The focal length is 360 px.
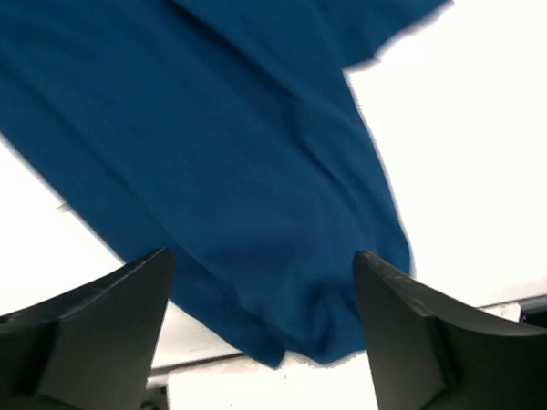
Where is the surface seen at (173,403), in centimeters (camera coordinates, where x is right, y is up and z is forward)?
(-8.5, -16.9, 29.7)

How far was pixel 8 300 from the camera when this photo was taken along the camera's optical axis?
24.5 cm

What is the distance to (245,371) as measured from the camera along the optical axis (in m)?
0.31

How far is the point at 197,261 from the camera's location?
0.28 meters

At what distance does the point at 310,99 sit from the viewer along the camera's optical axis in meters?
0.27

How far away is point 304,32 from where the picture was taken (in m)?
0.26

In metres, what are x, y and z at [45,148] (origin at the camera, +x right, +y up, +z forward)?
(-0.152, 0.037, 0.236)

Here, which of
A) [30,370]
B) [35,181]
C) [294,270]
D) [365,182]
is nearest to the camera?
[30,370]

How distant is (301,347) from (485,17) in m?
0.35

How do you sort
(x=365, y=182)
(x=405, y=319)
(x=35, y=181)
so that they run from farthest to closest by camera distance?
(x=365, y=182) → (x=35, y=181) → (x=405, y=319)

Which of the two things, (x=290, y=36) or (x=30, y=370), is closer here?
(x=30, y=370)

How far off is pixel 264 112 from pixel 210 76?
0.156 ft

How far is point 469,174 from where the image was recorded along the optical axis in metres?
0.36

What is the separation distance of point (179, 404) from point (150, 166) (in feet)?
0.67

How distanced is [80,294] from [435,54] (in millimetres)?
346

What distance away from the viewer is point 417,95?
12.86 inches

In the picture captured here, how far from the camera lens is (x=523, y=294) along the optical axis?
1.376 feet

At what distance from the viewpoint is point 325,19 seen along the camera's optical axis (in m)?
0.27

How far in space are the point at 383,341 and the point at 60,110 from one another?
234 millimetres

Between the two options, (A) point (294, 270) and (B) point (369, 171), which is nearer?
(A) point (294, 270)

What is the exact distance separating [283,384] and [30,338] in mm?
306

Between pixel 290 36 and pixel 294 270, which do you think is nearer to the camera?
pixel 290 36

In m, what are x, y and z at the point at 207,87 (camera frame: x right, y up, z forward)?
(-0.046, 0.083, 0.252)
